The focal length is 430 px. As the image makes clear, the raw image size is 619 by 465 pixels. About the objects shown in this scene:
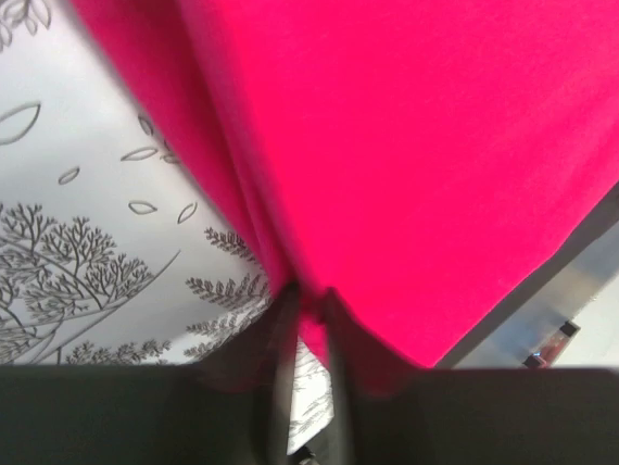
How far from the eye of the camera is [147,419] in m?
0.03

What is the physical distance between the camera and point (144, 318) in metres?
0.12

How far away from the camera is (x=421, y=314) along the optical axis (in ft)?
0.65

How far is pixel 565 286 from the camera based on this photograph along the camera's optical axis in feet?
1.77

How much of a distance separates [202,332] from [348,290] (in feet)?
0.18

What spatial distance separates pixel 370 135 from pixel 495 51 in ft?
0.18

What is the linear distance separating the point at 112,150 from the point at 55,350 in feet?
0.19

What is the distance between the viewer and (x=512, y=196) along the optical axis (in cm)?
19.1

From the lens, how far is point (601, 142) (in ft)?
0.70

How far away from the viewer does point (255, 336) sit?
0.10 m

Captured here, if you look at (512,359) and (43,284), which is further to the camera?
(512,359)

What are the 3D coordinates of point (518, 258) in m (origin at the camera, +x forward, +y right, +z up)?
(0.212, 0.105, -0.013)

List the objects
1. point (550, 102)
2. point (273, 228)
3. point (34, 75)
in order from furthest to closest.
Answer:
point (550, 102) → point (273, 228) → point (34, 75)

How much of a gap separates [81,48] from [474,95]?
4.79 inches

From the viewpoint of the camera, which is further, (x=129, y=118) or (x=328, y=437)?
(x=328, y=437)

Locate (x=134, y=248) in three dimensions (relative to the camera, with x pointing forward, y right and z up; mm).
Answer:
(108, -44, -4)

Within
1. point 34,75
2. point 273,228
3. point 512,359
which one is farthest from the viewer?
point 512,359

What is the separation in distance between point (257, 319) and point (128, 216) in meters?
0.04

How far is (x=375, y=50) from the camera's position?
0.11 meters

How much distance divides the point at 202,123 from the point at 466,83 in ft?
0.30

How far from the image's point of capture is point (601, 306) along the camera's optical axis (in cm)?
211.2

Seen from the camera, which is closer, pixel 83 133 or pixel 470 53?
pixel 83 133

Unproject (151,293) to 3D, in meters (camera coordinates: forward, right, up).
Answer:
(0.120, -0.045, -0.017)
